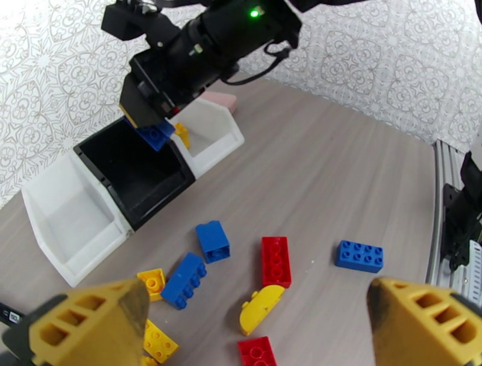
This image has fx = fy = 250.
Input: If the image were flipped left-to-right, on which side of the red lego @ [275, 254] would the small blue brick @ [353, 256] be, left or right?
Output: Left
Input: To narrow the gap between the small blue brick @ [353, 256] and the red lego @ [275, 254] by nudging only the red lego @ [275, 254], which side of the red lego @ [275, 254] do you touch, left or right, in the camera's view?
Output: Left
